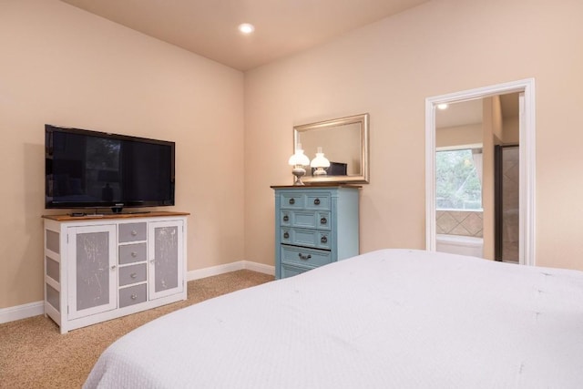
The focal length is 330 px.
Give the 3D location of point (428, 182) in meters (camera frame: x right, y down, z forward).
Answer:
(1.24, -0.11, 2.96)

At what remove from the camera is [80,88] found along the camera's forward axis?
3.05m

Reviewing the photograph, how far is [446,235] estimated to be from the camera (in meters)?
5.28

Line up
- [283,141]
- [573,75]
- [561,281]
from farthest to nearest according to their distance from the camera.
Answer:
[283,141]
[573,75]
[561,281]

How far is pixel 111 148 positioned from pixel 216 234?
5.49ft

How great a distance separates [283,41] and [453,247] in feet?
12.0

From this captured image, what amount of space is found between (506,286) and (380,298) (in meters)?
0.51

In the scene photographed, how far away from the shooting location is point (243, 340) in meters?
0.75

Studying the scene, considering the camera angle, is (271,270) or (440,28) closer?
(440,28)

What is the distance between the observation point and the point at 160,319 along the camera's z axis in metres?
0.91

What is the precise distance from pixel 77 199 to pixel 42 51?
1.32m

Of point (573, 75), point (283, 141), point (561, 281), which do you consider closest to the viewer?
point (561, 281)

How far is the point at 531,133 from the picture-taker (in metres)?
2.47

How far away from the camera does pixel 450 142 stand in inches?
197

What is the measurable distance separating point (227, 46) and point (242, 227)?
230cm

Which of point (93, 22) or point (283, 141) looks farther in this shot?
point (283, 141)

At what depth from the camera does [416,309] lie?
0.95m

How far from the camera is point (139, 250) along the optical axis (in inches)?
114

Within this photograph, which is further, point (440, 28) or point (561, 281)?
point (440, 28)

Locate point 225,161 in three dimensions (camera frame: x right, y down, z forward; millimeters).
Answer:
(-867, -431, 4312)

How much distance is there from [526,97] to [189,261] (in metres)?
3.64

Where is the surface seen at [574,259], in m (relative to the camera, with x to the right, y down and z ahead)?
(2.02, 0.46, 2.35)

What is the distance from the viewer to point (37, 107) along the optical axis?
111 inches
